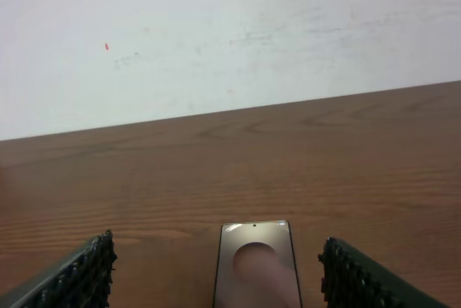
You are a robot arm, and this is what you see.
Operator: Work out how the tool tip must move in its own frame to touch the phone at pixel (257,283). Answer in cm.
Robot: right 3.2 / down 15.2 / forward 11.0
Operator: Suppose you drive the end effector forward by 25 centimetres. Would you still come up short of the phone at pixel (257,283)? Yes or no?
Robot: no
